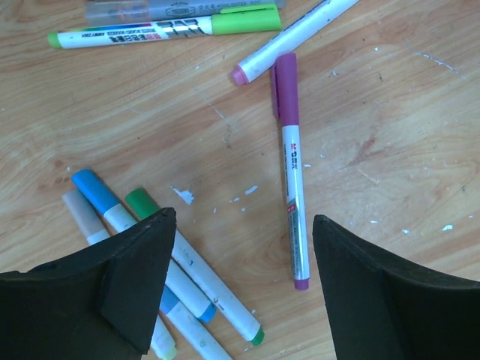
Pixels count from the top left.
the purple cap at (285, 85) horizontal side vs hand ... right
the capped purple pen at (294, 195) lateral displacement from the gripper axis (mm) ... 30 right
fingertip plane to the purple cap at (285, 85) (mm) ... 72
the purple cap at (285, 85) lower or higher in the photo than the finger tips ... higher
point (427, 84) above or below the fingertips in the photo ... above
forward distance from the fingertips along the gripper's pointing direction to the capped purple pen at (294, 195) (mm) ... 25
